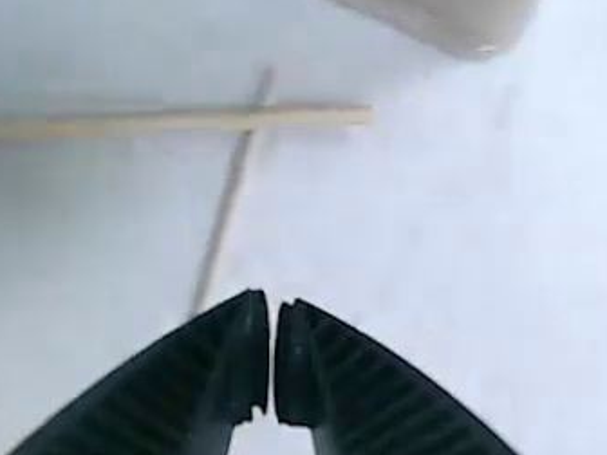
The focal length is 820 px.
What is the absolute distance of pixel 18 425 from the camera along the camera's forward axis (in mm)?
247

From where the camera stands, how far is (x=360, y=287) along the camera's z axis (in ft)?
0.843

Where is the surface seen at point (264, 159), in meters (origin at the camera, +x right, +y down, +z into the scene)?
(-0.012, -0.022, 0.261)

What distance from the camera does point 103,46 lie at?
0.264 m

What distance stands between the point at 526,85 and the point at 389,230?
67mm

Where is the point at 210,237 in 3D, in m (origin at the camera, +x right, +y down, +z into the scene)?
(-0.029, 0.003, 0.257)

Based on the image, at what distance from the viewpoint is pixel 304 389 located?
12.3cm

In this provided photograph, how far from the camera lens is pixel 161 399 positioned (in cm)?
10.6

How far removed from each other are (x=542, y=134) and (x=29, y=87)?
167mm

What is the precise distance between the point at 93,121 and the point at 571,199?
6.11 inches

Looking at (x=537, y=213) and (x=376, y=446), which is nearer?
(x=376, y=446)

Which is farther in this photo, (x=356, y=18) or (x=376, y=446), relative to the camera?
(x=356, y=18)

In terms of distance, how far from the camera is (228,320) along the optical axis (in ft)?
0.419

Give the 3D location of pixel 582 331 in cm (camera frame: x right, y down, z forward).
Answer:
(8.7, 3.2, 25.8)

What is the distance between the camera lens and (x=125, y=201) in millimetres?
257

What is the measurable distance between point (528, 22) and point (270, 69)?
3.42 inches

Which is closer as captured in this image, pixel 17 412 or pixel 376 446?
pixel 376 446

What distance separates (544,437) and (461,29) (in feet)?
0.427

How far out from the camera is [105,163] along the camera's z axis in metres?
0.259

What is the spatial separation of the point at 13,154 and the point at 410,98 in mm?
128

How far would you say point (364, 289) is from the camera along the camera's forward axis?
0.257m
